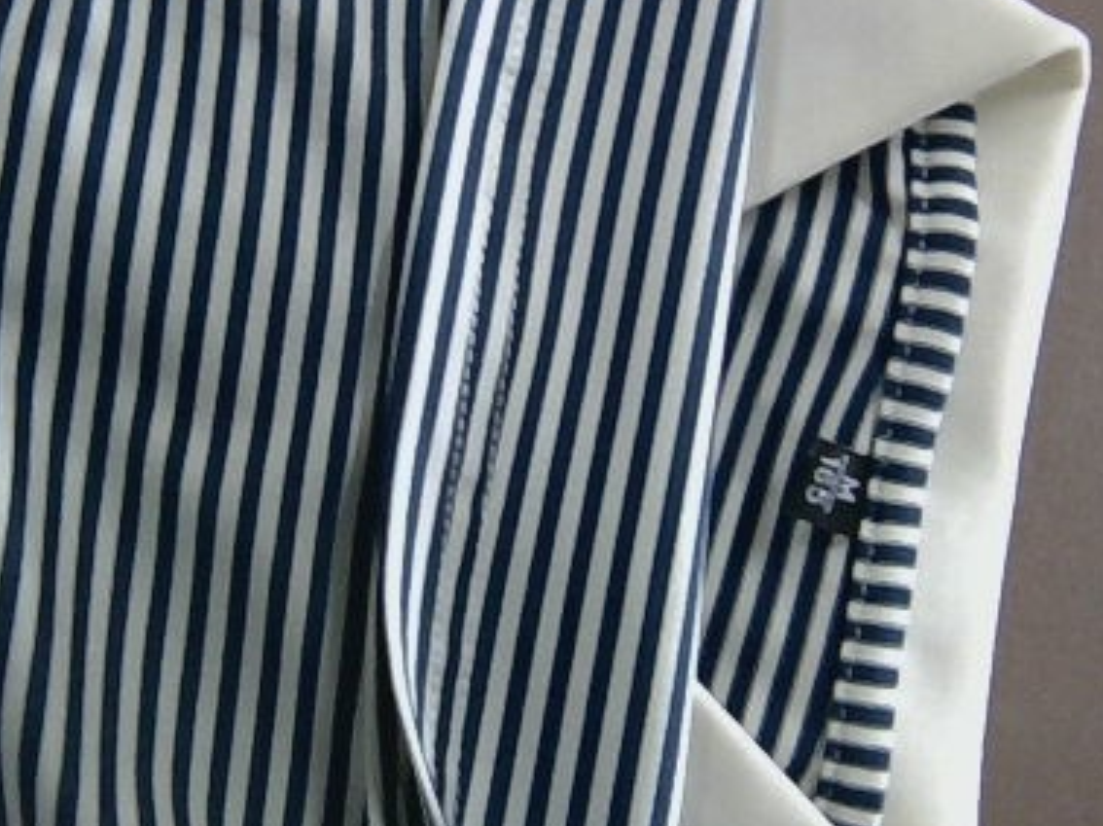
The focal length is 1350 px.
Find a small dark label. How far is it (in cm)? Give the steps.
Location: (830, 483)
Endpoints: (817, 527), (839, 448)
Apparent size = √((839 − 817)² + (527 − 448)²) = 82 px
Actual size ≈ 1.4 cm
Distance = focal length × actual size ÷ apparent size = 1350 × 1.4 ÷ 82 = 23.0 cm
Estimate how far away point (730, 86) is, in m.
0.22
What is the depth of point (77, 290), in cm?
20.9
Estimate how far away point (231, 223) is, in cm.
21.1
